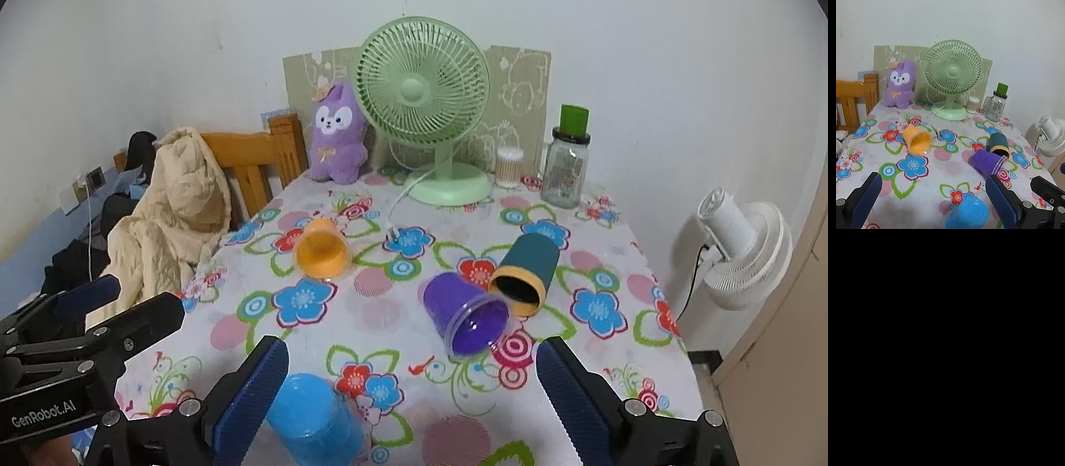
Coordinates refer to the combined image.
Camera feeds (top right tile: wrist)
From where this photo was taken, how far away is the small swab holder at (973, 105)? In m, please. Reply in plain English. It's about 0.686 m away.
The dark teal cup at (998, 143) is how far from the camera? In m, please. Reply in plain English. Depth: 0.403 m.
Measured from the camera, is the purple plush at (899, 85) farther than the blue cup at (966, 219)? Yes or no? Yes.
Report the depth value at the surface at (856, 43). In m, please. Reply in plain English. I'd estimate 0.513 m.
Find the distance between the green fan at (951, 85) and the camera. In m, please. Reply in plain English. 0.498 m or so.
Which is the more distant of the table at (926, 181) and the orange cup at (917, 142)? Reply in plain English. The orange cup is the farther one.
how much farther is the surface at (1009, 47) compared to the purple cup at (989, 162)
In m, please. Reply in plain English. Around 0.327 m, I think.
